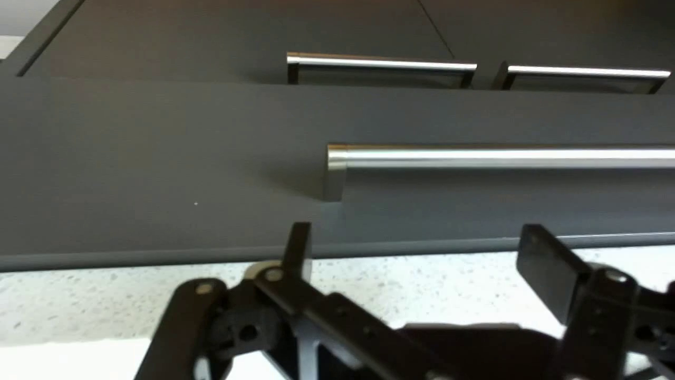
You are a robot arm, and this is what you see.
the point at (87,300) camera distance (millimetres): 181
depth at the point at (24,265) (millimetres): 194
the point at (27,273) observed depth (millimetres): 186
